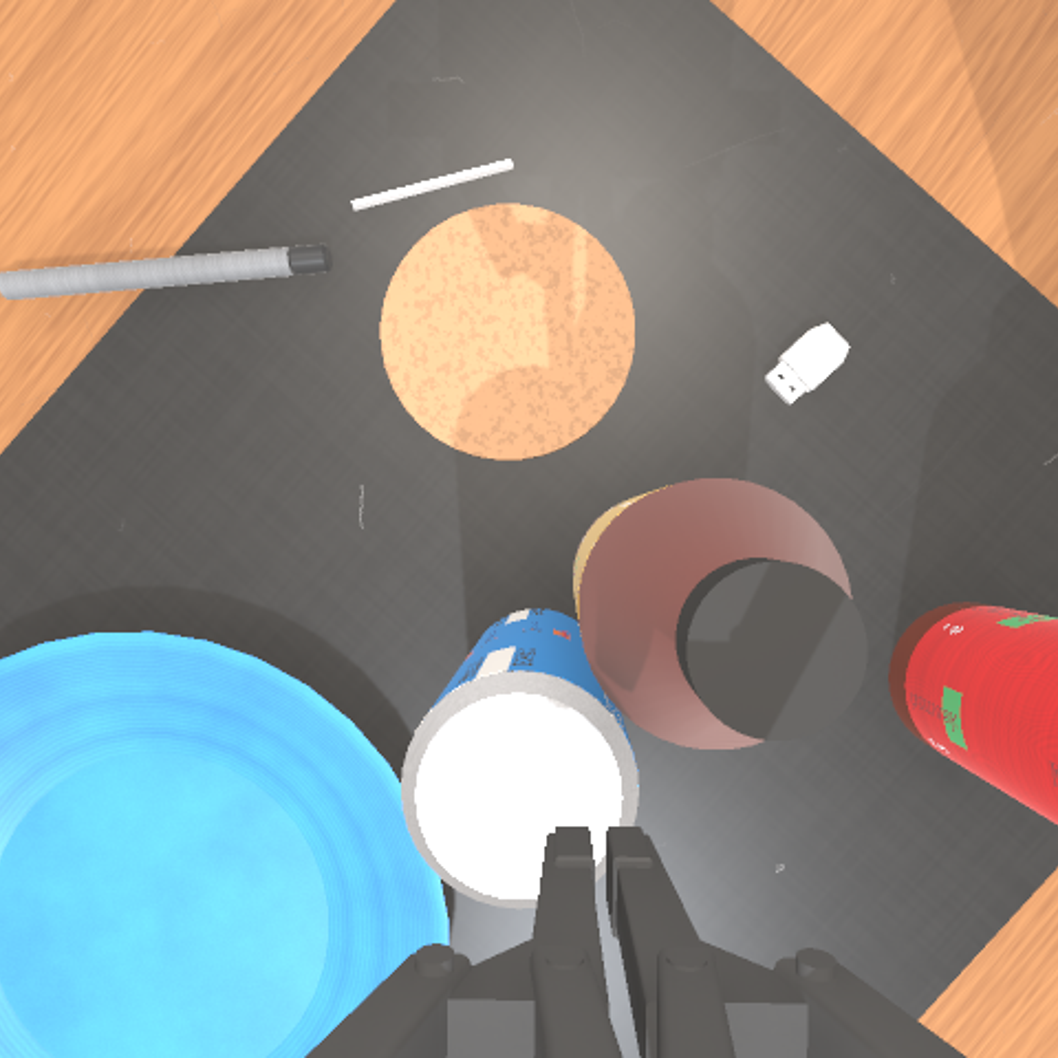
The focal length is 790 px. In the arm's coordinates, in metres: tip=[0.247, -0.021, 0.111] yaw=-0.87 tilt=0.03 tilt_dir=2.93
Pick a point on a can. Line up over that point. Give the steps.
Can: at (516, 761)
Where the gripper would land: (590, 795)
Error right in the picture ≈ -0.016 m
Error up in the picture ≈ 0.007 m
Picture right, in the arm's axes = (cos(yaw), sin(yaw)) = (cos(-0.87), sin(-0.87)) = (0.645, -0.764)
Picture up, in the arm's axes = (-sin(yaw), cos(yaw)) = (0.764, 0.645)
Move = error right × picture right + error up × picture up = -0.016 × (0.645, -0.764) + 0.007 × (0.764, 0.645) = (-0.005, 0.017) m
Target = tip + move = (0.247, -0.021) + (-0.005, 0.017) = (0.242, -0.004) m
Length of the move = √((-0.005)² + 0.017²) = 0.018 m
Already lined up (within 0.02 m)? 0.018 < 0.02, so yes
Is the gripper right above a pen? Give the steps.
Pen: at (157, 272)
Where the gripper would land: (590, 795)
Error right in the picture ≈ -0.160 m
Error up in the picture ≈ 0.152 m
Picture right, in the arm's axes = (cos(yaw), sin(yaw)) = (cos(-0.87), sin(-0.87)) = (0.645, -0.764)
Picture up, in the arm's axes = (-sin(yaw), cos(yaw)) = (0.764, 0.645)
Move = error right × picture right + error up × picture up = -0.160 × (0.645, -0.764) + 0.152 × (0.764, 0.645) = (0.013, 0.220) m
Target = tip + move = (0.247, -0.021) + (0.013, 0.220) = (0.260, 0.199) m
Length of the move = √(0.013² + 0.220²) = 0.220 m
Lined up (within 0.02 m)? 0.220 ≥ 0.02, so no
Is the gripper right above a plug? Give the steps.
Plug: at (807, 362)
Where the gripper would land: (590, 795)
Error right in the picture ≈ 0.084 m
Error up in the picture ≈ 0.120 m
Picture right, in the arm's axes = (cos(yaw), sin(yaw)) = (cos(-0.87), sin(-0.87)) = (0.645, -0.764)
Picture up, in the arm's axes = (-sin(yaw), cos(yaw)) = (0.764, 0.645)
Move = error right × picture right + error up × picture up = 0.084 × (0.645, -0.764) + 0.120 × (0.764, 0.645) = (0.146, 0.013) m
Target = tip + move = (0.247, -0.021) + (0.146, 0.013) = (0.393, -0.008) m
Length of the move = √(0.146² + 0.013²) = 0.147 m
Lined up (within 0.02 m)? 0.147 ≥ 0.02, so no
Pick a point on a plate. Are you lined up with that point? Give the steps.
Plate: at (126, 862)
Where the gripper would land: (590, 795)
Error right in the picture ≈ -0.173 m
Error up in the picture ≈ -0.074 m
Picture right, in the arm's axes = (cos(yaw), sin(yaw)) = (cos(-0.87), sin(-0.87)) = (0.645, -0.764)
Picture up, in the arm's axes = (-sin(yaw), cos(yaw)) = (0.764, 0.645)
Move = error right × picture right + error up × picture up = -0.173 × (0.645, -0.764) + (-0.074) × (0.764, 0.645) = (-0.168, 0.084) m
Target = tip + move = (0.247, -0.021) + (-0.168, 0.084) = (0.079, 0.063) m
Length of the move = √((-0.168)² + 0.084²) = 0.188 m
Lined up (within 0.02 m)? 0.188 ≥ 0.02, so no
